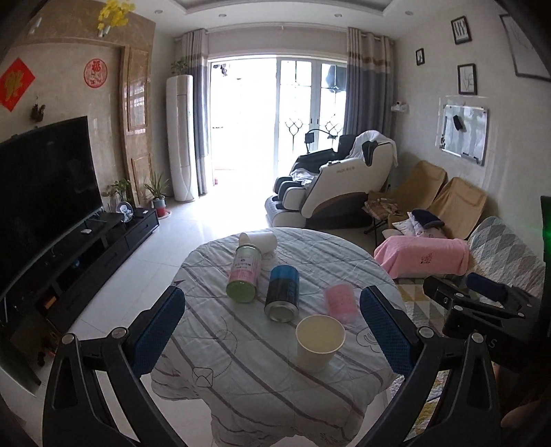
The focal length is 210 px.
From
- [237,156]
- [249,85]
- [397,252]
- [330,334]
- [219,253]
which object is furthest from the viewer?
[237,156]

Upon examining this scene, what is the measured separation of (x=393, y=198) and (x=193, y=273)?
2.162m

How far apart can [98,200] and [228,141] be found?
2.371 m

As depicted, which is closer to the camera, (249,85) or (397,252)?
(397,252)

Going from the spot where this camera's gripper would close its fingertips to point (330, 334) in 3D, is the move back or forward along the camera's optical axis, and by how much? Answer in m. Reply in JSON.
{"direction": "forward", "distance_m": 0.138}

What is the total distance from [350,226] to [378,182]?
58.0cm

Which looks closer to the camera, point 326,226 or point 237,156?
point 326,226

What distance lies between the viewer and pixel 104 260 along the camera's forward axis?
1.267m

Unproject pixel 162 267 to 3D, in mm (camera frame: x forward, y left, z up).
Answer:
(1550, 882, -335)

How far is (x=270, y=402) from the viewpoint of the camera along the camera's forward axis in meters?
0.242

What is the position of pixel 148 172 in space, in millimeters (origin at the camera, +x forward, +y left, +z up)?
(2181, 1465, 650)

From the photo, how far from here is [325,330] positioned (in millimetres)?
274

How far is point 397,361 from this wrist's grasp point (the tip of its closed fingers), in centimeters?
8.9

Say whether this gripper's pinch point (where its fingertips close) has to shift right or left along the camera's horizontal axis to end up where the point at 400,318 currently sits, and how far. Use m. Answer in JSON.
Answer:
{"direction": "right", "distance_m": 0.058}

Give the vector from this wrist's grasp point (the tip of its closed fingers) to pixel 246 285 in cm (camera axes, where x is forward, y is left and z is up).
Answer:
(27.5, 4.7, -8.2)

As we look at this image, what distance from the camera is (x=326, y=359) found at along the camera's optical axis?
0.254 metres

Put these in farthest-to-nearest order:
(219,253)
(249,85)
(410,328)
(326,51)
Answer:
1. (249,85)
2. (326,51)
3. (219,253)
4. (410,328)

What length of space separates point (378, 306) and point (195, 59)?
3.227 metres

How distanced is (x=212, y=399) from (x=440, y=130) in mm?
2286

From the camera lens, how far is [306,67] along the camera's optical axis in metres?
2.333

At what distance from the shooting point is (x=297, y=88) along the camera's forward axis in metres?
2.501

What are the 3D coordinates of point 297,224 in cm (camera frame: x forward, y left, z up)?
(211.5, -27.1, 1.6)

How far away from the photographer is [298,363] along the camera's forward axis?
0.968 feet

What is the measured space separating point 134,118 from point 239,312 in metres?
2.326

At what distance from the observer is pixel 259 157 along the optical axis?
10.888 ft

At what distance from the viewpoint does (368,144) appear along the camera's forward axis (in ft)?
6.058

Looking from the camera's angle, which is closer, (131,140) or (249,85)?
(131,140)
